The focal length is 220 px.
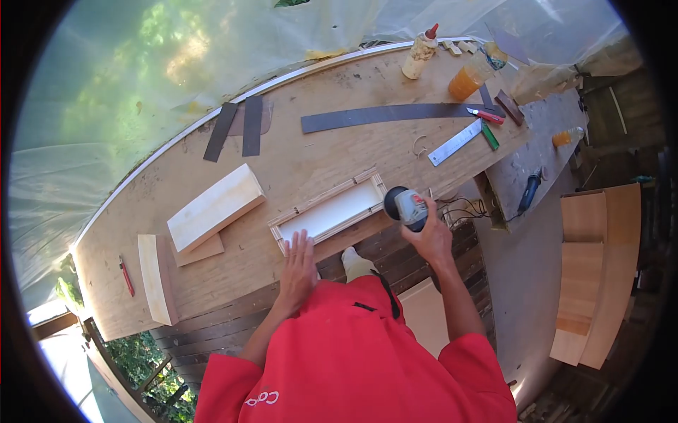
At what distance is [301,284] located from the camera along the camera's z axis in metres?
0.43

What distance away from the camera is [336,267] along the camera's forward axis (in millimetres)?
1287

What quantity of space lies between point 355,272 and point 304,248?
46.8 cm

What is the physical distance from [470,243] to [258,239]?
5.026ft

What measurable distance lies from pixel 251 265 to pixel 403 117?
0.62 metres

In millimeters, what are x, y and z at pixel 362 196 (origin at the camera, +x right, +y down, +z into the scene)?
(55, -14, 563)

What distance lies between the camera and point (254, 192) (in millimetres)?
496

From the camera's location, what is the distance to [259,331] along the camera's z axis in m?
0.37

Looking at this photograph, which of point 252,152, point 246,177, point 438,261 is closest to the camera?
point 438,261

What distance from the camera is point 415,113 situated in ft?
2.01

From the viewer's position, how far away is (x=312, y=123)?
0.58 m

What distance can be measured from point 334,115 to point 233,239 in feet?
1.49

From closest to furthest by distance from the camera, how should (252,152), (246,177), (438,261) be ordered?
1. (438,261)
2. (246,177)
3. (252,152)

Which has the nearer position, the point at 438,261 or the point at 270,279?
the point at 438,261

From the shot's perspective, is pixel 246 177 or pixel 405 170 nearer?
pixel 246 177

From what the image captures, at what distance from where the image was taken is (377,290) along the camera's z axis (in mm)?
526

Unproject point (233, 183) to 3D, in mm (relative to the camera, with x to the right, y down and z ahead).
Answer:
(-270, -47, 495)

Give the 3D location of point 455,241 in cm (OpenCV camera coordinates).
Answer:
(84.4, 28.7, 143.0)

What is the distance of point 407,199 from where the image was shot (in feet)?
1.51

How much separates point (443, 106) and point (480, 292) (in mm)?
1602

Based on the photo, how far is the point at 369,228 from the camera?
0.58 m

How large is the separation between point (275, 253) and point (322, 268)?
0.83 metres

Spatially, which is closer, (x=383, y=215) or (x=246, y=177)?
(x=246, y=177)
